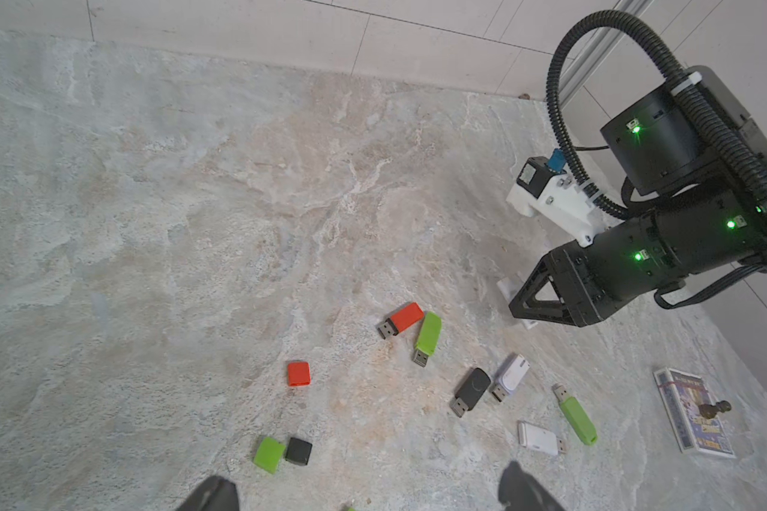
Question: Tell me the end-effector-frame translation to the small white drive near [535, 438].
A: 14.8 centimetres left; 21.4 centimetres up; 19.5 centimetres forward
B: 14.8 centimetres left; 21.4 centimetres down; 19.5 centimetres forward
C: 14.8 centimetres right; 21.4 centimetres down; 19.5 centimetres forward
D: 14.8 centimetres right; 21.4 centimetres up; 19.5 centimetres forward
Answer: C: 14.8 centimetres right; 21.4 centimetres down; 19.5 centimetres forward

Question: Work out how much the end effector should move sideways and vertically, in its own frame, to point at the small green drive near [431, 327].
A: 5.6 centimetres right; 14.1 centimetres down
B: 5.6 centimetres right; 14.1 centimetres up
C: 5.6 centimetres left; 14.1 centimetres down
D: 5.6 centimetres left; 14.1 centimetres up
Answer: A: 5.6 centimetres right; 14.1 centimetres down

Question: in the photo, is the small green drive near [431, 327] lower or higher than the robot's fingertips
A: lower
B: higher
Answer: B: higher

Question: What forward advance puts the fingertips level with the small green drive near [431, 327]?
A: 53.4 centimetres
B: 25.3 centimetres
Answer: B: 25.3 centimetres

